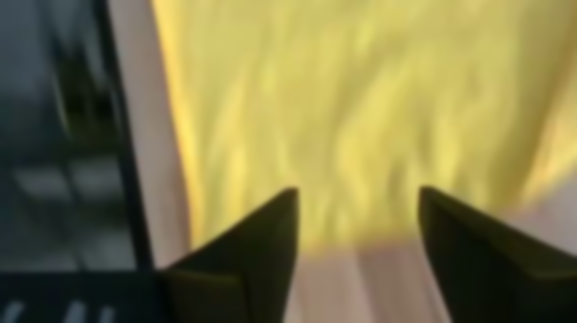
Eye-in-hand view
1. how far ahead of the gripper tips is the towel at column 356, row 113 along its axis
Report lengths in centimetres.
About 11.4 cm.
